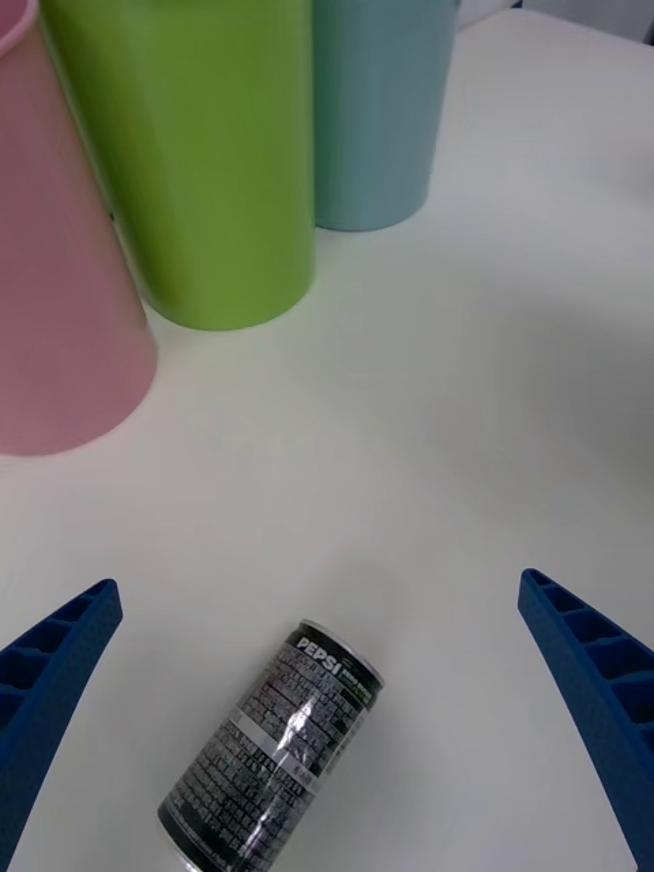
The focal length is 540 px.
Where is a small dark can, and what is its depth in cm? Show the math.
Pixel: (270, 748)
Endpoints: (221, 724), (317, 794)
Apparent span = sqrt((317 - 221)^2 + (794 - 724)^2) = 119 px
Real span ≈ 5.1 cm
Depth = focal length * real span / apparent span = 540 * 5.1 / 119 = 23.1 cm
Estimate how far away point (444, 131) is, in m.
0.59
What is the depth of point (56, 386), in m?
0.32
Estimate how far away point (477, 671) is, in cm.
28.3
